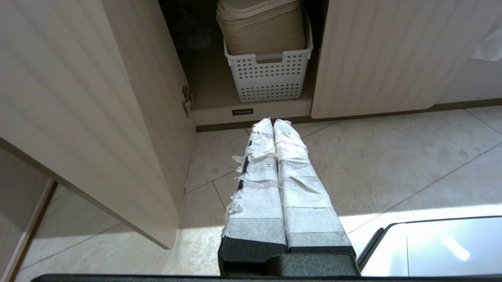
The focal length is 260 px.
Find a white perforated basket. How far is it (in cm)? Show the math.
Pixel: (269, 81)
Endpoints: (233, 77), (310, 52)
Size in pixels = √((310 - 233)² + (77 - 52)²) = 81 px
True size ≈ 24.9 cm
Distance from the camera = focal length × true size / size in pixels = 260 × 24.9 / 81 = 79.9 cm
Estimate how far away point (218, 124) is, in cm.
93.8
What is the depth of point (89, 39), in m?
0.400
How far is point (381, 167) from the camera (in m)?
0.810
